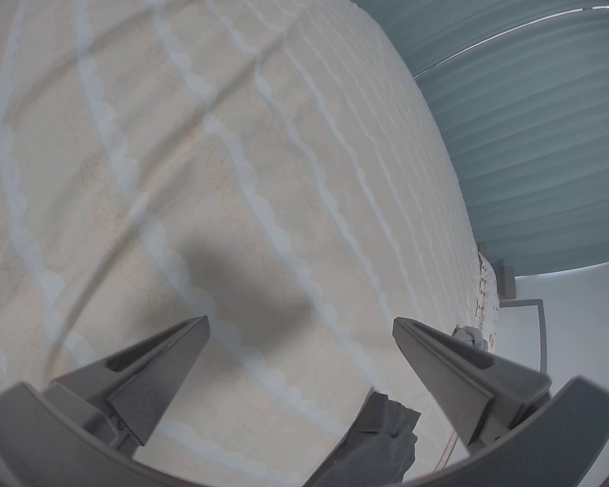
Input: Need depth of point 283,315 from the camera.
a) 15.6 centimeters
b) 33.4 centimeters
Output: a
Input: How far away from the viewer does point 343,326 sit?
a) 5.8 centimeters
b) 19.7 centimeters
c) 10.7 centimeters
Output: b
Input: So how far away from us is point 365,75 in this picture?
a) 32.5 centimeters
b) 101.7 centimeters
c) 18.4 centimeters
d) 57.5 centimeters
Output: a
